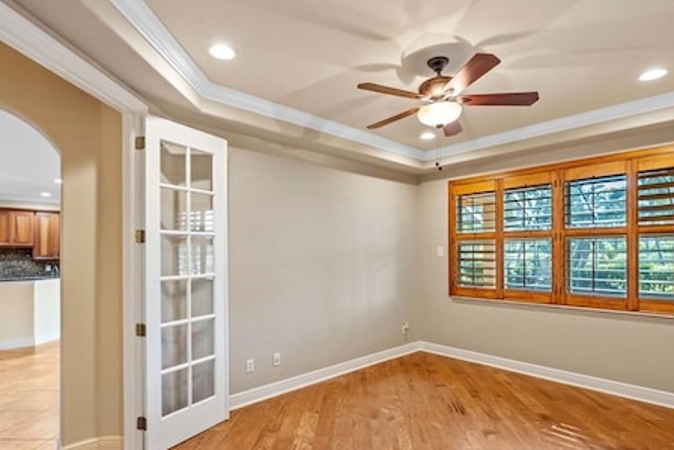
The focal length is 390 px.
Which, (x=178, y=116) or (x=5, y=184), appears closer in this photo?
(x=178, y=116)

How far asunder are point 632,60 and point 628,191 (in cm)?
140

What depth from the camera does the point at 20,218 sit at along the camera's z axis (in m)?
8.20

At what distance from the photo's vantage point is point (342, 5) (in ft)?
7.04

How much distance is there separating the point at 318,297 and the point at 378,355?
1.23m

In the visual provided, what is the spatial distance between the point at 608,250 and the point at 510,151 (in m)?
1.39

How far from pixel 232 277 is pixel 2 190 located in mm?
6863

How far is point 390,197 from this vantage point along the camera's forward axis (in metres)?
5.00

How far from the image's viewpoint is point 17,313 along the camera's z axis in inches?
230

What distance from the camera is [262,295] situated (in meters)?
3.64

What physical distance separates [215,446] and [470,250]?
11.6 ft

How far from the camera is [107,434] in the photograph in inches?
102

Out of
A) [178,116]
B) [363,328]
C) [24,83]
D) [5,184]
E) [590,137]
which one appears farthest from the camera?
[5,184]

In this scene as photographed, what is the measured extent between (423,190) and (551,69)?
2601 millimetres

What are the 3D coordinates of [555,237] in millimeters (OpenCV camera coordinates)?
(2306, 146, 4031)

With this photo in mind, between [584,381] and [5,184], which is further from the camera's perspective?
[5,184]

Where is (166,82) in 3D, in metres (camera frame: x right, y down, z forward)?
(-1.10, -0.90, 2.60)

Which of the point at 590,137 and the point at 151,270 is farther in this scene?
the point at 590,137

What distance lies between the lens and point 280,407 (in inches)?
132

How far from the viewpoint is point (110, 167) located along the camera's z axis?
278cm

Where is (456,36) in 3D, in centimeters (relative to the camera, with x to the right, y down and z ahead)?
(73, -112, 244)

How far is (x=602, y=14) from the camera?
2206 mm

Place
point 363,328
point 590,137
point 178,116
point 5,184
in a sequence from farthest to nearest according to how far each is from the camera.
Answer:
point 5,184, point 363,328, point 590,137, point 178,116
